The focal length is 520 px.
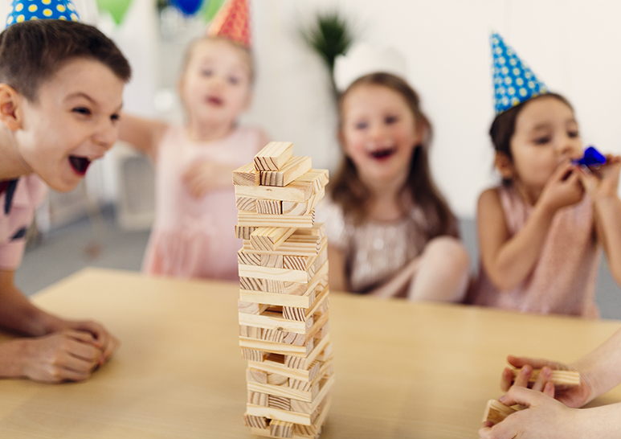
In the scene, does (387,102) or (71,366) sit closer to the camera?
(71,366)

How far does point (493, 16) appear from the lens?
1289 millimetres

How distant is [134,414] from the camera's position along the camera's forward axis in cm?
77

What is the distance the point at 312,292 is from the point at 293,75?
1.44 meters

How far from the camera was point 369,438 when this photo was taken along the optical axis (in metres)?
0.71

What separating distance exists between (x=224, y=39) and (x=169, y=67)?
1453 millimetres

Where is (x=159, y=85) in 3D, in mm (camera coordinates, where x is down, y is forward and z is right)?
(-735, 2854, -830)

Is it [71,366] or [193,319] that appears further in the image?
[193,319]

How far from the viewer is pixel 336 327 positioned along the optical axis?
103 cm

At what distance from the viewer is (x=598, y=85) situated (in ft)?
3.75

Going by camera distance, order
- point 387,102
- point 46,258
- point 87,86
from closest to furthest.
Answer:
point 87,86 → point 387,102 → point 46,258

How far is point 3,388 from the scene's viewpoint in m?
0.83

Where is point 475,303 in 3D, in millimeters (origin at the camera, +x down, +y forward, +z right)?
(206, 1274, 405)

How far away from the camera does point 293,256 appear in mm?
644

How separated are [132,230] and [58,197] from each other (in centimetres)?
46

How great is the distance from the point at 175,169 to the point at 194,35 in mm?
1345

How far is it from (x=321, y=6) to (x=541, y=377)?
1319 millimetres

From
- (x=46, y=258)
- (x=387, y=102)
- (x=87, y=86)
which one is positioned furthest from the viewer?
(x=46, y=258)

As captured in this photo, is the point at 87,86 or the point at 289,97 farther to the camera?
the point at 289,97

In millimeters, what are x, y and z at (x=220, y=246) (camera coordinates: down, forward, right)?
(84, 1611, -279)

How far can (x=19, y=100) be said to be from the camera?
2.66 feet

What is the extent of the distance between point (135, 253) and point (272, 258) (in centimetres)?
224

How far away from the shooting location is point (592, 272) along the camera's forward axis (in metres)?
1.15
